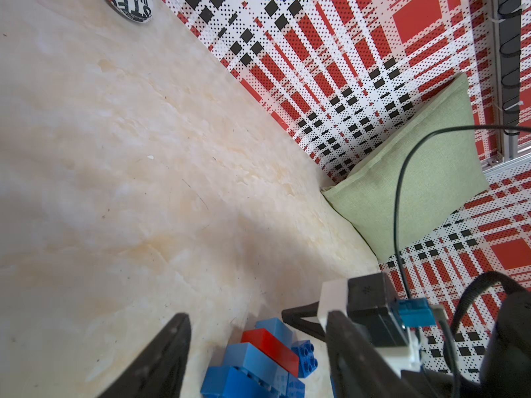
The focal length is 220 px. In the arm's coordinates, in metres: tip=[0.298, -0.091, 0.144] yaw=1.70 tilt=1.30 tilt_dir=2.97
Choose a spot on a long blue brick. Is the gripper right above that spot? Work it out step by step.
Long blue brick: at (226, 383)
Going straight down, the gripper lands at: (123, 355)
Gap right in the image ≈ 0.078 m
Gap up in the image ≈ -0.015 m
Image right, in the arm's axes = (cos(yaw), sin(yaw)) = (cos(1.70), sin(1.70)) = (-0.129, 0.992)
Image up, in the arm's axes = (-sin(yaw), cos(yaw)) = (-0.992, -0.129)
Move = gap right × image right + gap up × image up = 0.078 × (-0.129, 0.992) + (-0.015) × (-0.992, -0.129) = (0.005, 0.079) m
New position = tip + move = (0.298, -0.091) + (0.005, 0.079) = (0.303, -0.012) m
Distance to move = √(0.005² + 0.079²) = 0.079 m
Lined up (within 0.02 m)? 0.079 ≥ 0.02, so no
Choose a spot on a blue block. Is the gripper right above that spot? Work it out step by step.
Blue block: at (272, 325)
Going straight down, the gripper lands at: (123, 355)
Gap right in the image ≈ 0.141 m
Gap up in the image ≈ 0.035 m
Image right, in the arm's axes = (cos(yaw), sin(yaw)) = (cos(1.70), sin(1.70)) = (-0.129, 0.992)
Image up, in the arm's axes = (-sin(yaw), cos(yaw)) = (-0.992, -0.129)
Move = gap right × image right + gap up × image up = 0.141 × (-0.129, 0.992) + 0.035 × (-0.992, -0.129) = (-0.053, 0.135) m
New position = tip + move = (0.298, -0.091) + (-0.053, 0.135) = (0.245, 0.044) m
Distance to move = √((-0.053)² + 0.135²) = 0.145 m
Lined up (within 0.02 m)? 0.145 ≥ 0.02, so no
